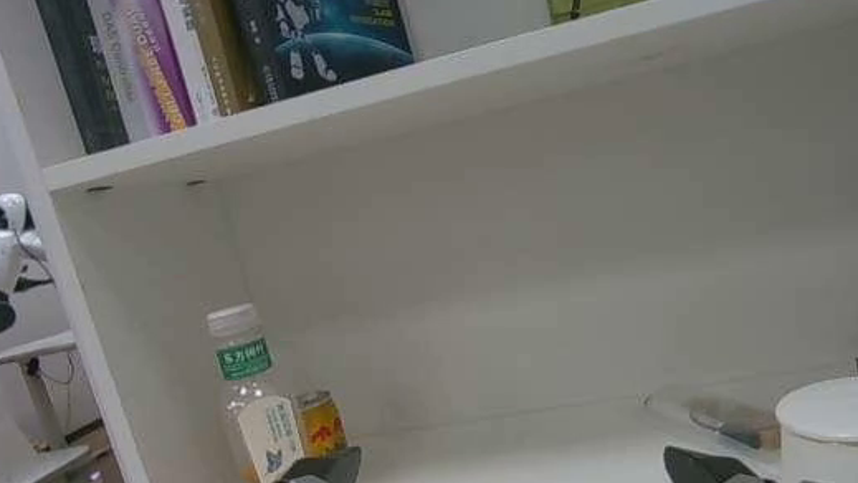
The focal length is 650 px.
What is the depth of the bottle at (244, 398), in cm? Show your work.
Real size ≈ 4.6 cm
Opposite edges: (221, 405), (279, 390)
Size in the image = √((279 - 221)² + (405 - 390)²) = 60 px
Depth = focal length × real size / size in the image = 650 × 4.6 / 60 = 49.8 cm
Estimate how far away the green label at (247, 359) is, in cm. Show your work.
Real size ≈ 3.8 cm
Opposite edges: (220, 367), (268, 354)
Size in the image = √((268 - 220)² + (367 - 354)²) = 50 px
Depth = focal length × real size / size in the image = 650 × 3.8 / 50 = 49.4 cm
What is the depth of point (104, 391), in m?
0.520
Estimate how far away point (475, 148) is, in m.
0.658
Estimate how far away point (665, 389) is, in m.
0.667
